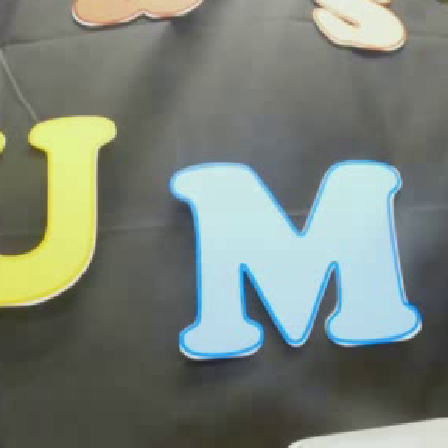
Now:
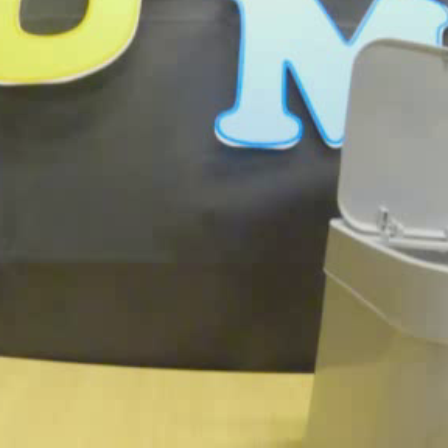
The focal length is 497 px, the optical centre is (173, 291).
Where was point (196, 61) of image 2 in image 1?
[157, 271]
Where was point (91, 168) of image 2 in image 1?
[67, 381]
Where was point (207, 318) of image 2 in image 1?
out of view
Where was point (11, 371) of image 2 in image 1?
out of view
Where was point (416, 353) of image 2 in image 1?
out of view
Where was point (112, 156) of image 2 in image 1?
[86, 368]
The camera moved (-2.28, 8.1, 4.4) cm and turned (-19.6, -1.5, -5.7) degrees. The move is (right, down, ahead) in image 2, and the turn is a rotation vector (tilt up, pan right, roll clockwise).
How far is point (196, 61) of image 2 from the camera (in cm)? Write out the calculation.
In image 1: (157, 271)
Lens distortion: too large to triangulate
Depth: about 60.7 cm
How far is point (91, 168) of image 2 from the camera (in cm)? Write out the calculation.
In image 1: (67, 381)
Lens distortion: too large to triangulate
Depth: about 65.3 cm
